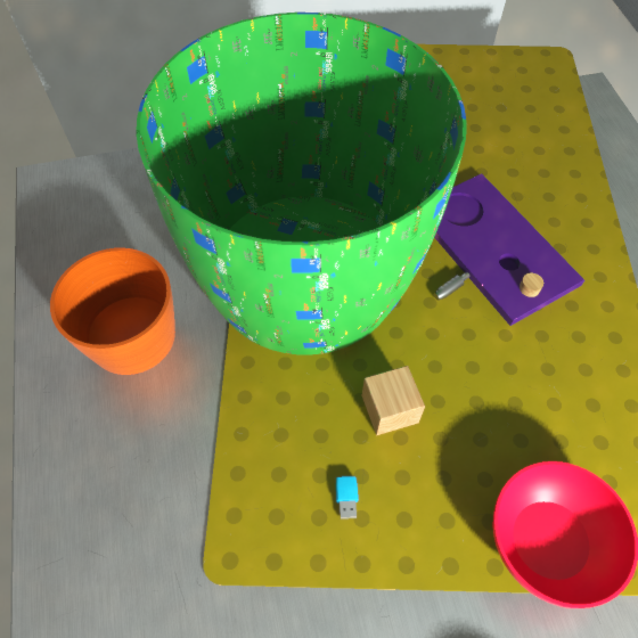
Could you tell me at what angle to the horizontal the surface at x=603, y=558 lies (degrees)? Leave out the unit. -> 43
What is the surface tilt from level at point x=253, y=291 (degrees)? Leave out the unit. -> 86
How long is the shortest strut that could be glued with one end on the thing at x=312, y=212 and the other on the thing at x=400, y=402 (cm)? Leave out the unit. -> 3.7
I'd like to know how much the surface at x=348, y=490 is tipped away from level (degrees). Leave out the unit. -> 0
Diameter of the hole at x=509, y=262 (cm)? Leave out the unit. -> 1.9
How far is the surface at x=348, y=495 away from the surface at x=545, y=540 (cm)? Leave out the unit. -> 14.4
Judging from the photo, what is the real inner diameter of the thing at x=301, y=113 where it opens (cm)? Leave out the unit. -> 21.2
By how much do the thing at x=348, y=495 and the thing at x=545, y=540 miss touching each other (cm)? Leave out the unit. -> 9.6
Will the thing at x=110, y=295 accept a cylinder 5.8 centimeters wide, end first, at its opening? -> Yes
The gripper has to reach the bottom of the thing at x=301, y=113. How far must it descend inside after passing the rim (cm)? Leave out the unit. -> 17.8
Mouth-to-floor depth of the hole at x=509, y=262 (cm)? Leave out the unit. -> 0.8
